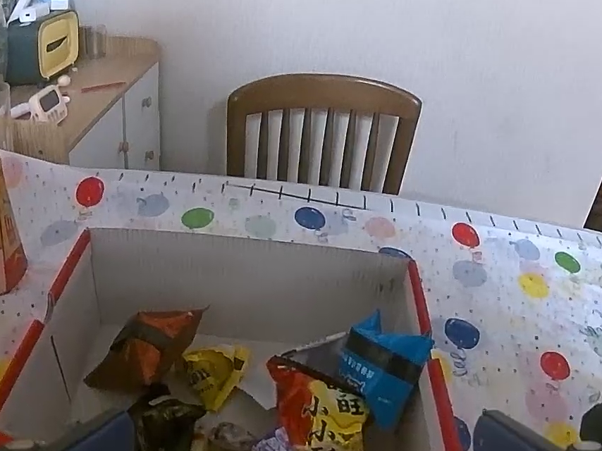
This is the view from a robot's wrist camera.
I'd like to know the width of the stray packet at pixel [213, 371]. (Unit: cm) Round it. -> 4 centimetres
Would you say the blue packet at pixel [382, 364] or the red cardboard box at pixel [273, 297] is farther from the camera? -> the red cardboard box
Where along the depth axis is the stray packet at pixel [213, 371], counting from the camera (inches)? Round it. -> 16 inches
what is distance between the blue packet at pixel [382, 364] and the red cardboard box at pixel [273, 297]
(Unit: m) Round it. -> 0.13 metres
